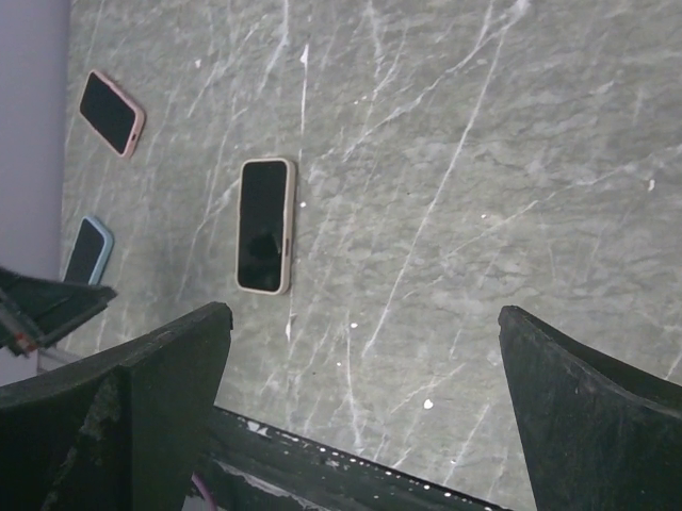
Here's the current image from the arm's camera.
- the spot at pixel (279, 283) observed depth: 52 centimetres
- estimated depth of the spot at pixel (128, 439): 9 centimetres
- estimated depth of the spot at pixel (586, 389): 8 centimetres
